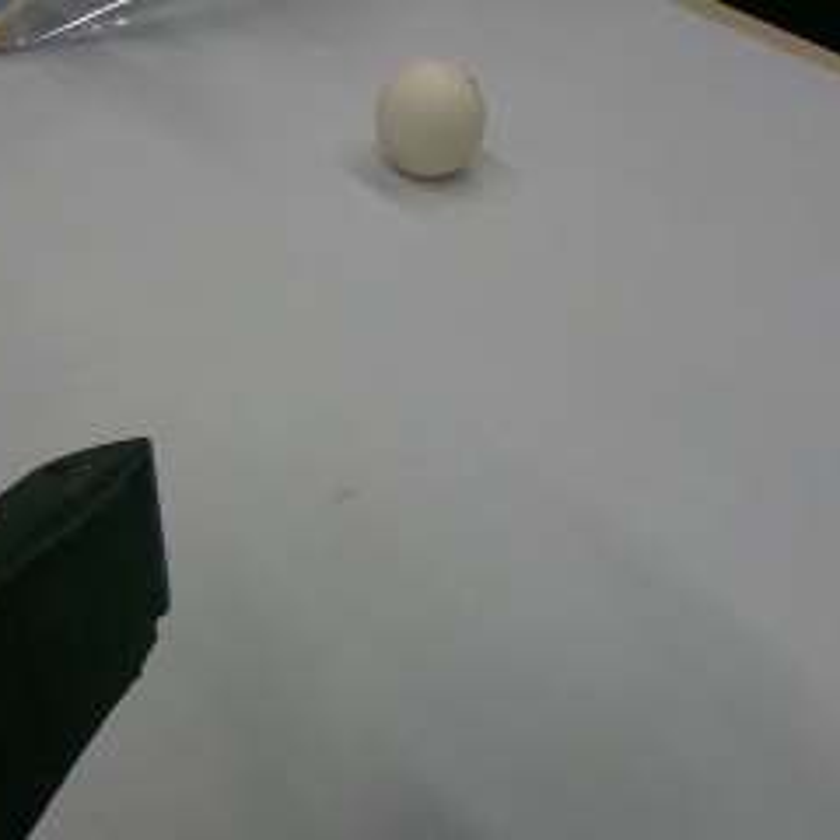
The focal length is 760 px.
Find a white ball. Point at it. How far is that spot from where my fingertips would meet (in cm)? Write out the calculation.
Where the fingertips would meet: pixel (527, 463), depth ≈ 11.2 cm
White ball: pixel (428, 106), depth ≈ 25.9 cm
Forward = object depth - fingertip depth = 25.9 - 11.2 = 14.7 cm
Right of the fingertips ≈ -2.2 cm
Down from the fingertips ≈ -11.3 cm
Straight-line distance = √(forward² + right² + down²) = √(14.7² + (-2.2)² + (-11.3)²) = 18.7 cm
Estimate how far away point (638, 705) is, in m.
0.160
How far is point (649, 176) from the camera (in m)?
0.307
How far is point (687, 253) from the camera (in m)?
0.274
